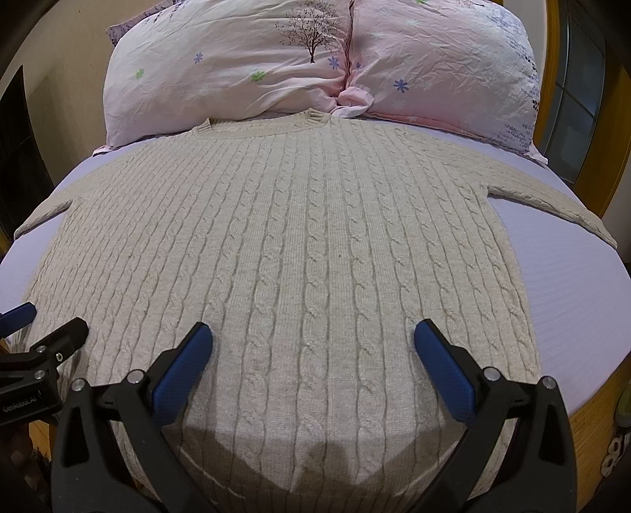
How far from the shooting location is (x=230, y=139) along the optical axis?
0.882 ft

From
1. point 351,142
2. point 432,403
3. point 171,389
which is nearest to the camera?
point 171,389

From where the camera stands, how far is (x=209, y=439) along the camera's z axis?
7.1 centimetres

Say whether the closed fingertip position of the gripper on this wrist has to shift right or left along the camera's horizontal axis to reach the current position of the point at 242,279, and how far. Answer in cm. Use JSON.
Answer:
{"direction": "left", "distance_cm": 4.1}

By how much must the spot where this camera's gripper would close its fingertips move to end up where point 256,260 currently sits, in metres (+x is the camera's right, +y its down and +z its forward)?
(-0.035, -0.036, 0.006)

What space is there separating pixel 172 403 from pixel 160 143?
374 millimetres

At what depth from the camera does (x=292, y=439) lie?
7.5cm

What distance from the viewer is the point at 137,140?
0.342 m

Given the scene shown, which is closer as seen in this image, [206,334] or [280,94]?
[206,334]

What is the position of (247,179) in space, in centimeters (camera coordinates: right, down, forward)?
(-5.9, -6.8, 19.6)

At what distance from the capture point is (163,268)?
0.421 feet

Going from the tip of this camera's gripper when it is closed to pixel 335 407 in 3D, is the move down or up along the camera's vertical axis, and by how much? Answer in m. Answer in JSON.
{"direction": "down", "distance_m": 0.024}

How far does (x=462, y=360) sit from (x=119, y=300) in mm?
177

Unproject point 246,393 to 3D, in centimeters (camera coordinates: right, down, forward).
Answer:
(-2.9, 5.6, 8.7)

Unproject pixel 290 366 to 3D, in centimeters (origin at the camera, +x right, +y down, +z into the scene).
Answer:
(-1.1, 4.6, 9.6)

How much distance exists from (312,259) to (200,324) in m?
0.070

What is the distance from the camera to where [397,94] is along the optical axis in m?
0.339

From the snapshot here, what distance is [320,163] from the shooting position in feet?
0.710

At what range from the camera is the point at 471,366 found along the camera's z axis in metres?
0.066

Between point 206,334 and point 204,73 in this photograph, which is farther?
point 204,73

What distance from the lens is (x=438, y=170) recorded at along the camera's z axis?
0.220m

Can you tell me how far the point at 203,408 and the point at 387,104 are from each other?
471mm

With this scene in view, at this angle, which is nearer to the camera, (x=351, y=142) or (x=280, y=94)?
(x=351, y=142)

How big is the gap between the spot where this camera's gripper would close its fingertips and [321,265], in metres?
0.033

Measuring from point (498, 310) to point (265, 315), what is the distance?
132 millimetres

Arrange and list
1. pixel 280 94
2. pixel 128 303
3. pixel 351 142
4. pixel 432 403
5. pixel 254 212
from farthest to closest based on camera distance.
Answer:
pixel 280 94
pixel 351 142
pixel 254 212
pixel 128 303
pixel 432 403

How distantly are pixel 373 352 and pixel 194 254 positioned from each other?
0.116 meters
